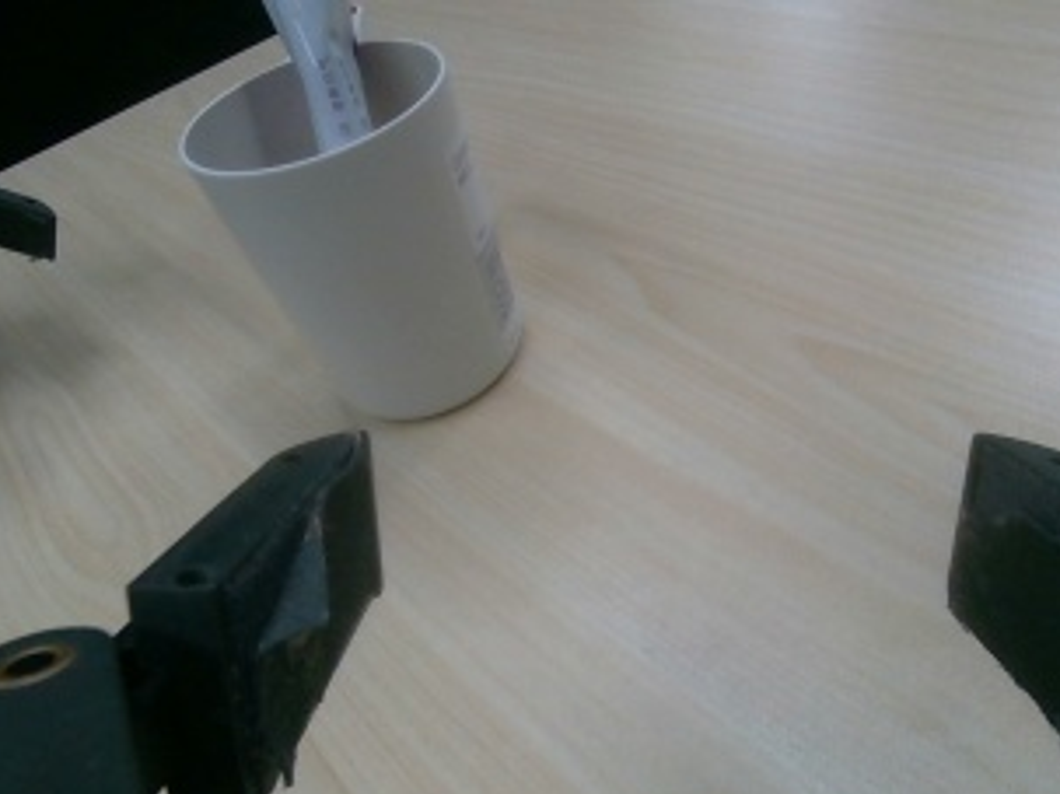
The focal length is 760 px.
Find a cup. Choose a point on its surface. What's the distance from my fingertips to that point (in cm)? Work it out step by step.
Where the fingertips would meet: at (653, 463), depth ≈ 11.2 cm
Cup: at (362, 218), depth ≈ 19.9 cm
Forward = object depth - fingertip depth = 19.9 - 11.2 = 8.7 cm
Right of the fingertips ≈ -7.0 cm
Down from the fingertips ≈ -5.9 cm
Distance = √(forward² + right² + down²) = √(8.7² + (-7.0)² + (-5.9)²) = 12.6 cm
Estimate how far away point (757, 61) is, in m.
0.394
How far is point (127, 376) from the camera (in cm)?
31.2
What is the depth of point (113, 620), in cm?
22.7
